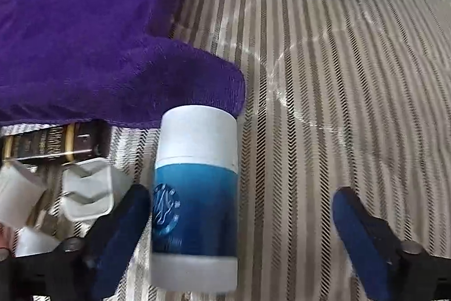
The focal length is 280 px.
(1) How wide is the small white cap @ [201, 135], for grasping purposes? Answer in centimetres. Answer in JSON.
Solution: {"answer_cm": 3.3}
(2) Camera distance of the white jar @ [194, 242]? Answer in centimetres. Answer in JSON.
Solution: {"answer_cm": 9.0}
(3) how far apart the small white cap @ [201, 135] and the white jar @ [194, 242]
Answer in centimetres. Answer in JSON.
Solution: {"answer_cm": 4.2}
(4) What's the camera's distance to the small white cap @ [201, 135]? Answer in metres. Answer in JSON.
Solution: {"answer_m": 0.110}
